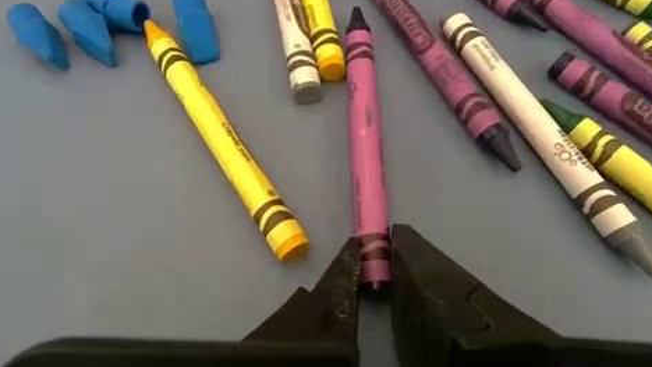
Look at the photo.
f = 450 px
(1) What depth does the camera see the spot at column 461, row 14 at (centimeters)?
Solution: Along the camera's viewing axis, the spot at column 461, row 14 is 13.6 centimeters out.
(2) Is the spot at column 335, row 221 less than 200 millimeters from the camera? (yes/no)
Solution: yes
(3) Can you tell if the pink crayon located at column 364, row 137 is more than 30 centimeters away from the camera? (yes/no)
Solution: no
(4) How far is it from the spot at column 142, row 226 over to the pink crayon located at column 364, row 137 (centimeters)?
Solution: The distance separating the spot at column 142, row 226 and the pink crayon located at column 364, row 137 is roughly 5.9 centimeters.
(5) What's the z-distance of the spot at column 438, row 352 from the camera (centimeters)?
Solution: The estimated depth of the spot at column 438, row 352 from the camera is 6.4 centimeters.
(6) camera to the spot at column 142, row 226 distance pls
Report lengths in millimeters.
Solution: From where the picture was taken, the spot at column 142, row 226 is about 110 millimeters away.
